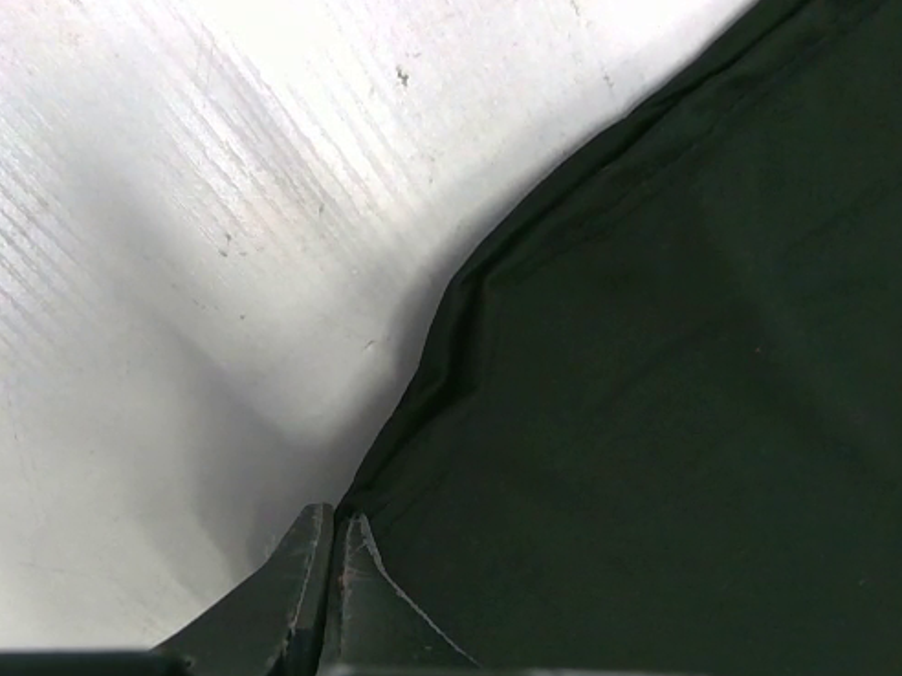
Along the gripper's pointing direction, would the black t-shirt cloth at pixel (659, 455) lie beyond a 2.1 centimetres advance? (Y/N)
Y
Relative to my fingertips, how far to the side is the black t-shirt cloth at pixel (659, 455)? In centimeters, please. Roughly is fine.
right by 9
